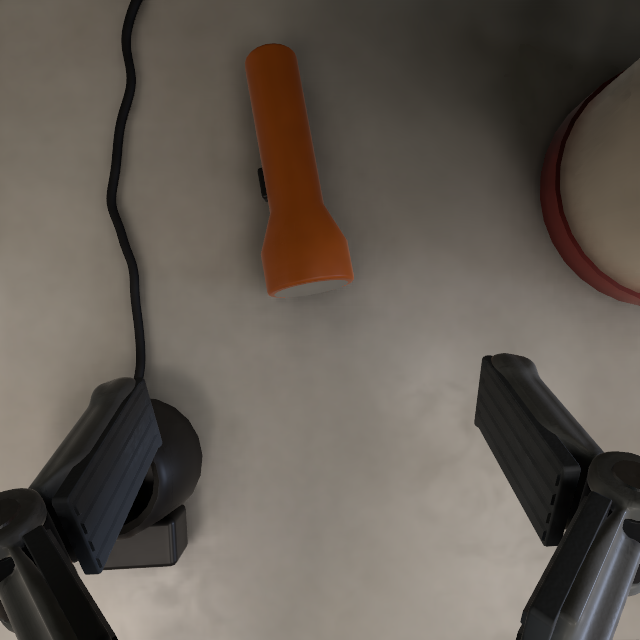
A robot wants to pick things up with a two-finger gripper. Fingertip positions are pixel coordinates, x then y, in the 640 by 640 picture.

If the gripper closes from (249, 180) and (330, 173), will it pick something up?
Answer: Yes

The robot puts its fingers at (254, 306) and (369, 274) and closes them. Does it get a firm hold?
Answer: No

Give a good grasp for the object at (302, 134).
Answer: [[244, 185], [334, 169]]

